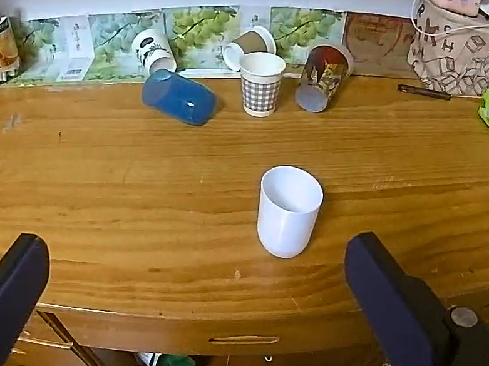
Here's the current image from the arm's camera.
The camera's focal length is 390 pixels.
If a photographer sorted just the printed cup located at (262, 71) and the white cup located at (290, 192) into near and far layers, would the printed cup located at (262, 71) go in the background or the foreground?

the background

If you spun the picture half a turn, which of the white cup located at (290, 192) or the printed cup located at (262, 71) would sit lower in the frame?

the printed cup

